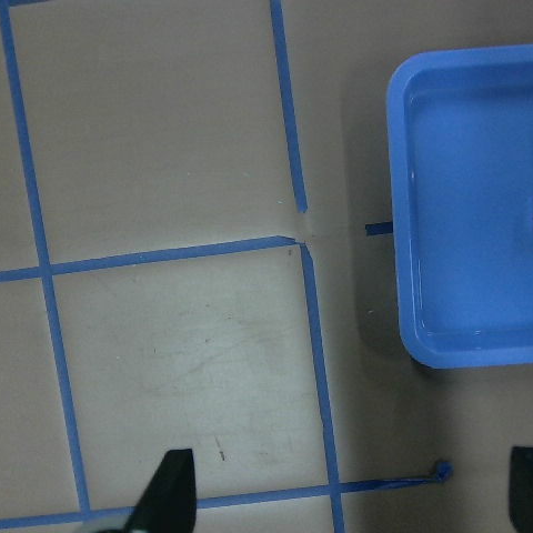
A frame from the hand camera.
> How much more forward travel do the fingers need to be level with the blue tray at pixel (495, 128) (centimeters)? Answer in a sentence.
Only counting the approach direction, the blue tray at pixel (495, 128) is forward of the fingertip plane by 31.2 cm.
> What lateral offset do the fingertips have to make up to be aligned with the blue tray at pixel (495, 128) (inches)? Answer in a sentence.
The lateral move that lines the hand up with the blue tray at pixel (495, 128) is 5.8 in right.
